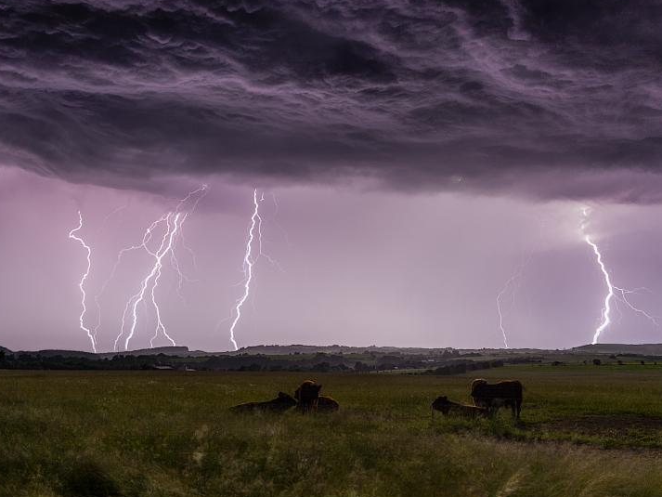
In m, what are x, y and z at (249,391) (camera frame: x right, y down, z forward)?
(-6.04, 10.54, 43.21)

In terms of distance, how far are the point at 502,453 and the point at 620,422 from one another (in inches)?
674

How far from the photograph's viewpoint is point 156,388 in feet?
149

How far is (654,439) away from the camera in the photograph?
62.2 ft

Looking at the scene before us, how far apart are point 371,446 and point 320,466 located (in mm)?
1963

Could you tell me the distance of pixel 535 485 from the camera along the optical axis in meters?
8.51

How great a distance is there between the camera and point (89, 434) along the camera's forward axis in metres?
12.5

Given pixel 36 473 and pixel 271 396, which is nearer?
pixel 36 473

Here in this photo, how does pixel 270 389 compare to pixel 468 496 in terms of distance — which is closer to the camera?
pixel 468 496

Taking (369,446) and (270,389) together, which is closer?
(369,446)

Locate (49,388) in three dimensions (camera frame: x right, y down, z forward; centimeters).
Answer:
(-2039, 1017, 4226)

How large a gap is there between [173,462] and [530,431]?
14.5 metres

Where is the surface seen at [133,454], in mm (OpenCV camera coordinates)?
(-3538, 3686, 10494)

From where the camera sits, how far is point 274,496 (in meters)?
8.00

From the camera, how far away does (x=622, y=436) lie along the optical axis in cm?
2007

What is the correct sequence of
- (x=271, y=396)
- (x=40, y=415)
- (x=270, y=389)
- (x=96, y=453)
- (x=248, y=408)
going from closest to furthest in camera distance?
(x=96, y=453)
(x=40, y=415)
(x=248, y=408)
(x=271, y=396)
(x=270, y=389)

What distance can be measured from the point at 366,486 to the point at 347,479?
547 mm

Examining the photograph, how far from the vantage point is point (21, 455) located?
10.3 meters

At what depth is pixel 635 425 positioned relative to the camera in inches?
932

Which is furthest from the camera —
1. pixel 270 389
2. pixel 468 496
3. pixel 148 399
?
pixel 270 389

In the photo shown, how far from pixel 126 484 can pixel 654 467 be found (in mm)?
8945

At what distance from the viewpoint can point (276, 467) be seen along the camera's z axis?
30.9 ft

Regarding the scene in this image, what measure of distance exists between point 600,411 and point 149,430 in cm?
2514
